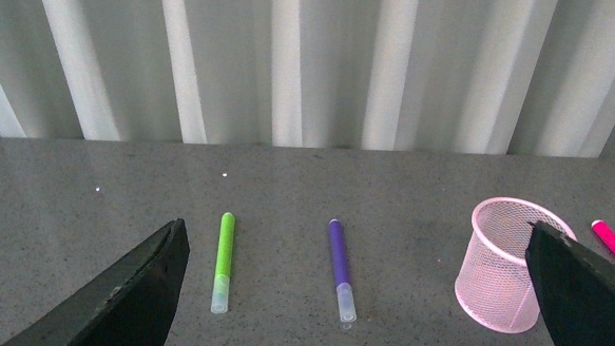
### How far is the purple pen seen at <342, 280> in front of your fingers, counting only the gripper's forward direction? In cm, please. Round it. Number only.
23

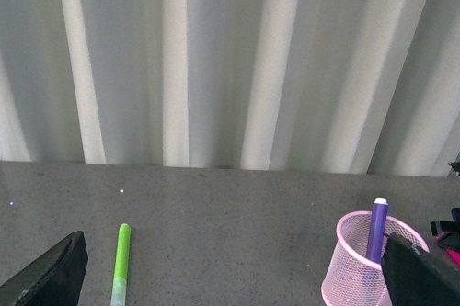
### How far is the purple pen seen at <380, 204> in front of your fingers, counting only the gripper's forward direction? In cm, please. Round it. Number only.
25

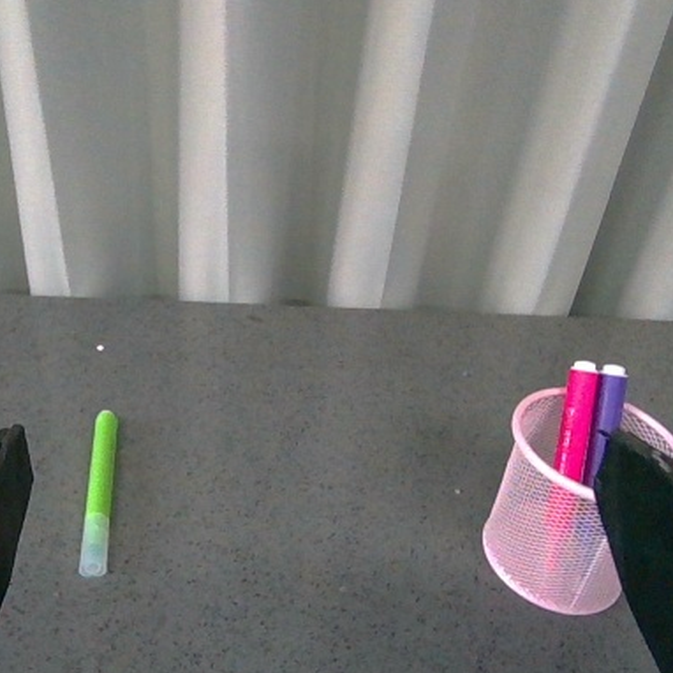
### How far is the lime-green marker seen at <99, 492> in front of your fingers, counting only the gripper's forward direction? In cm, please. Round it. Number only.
25

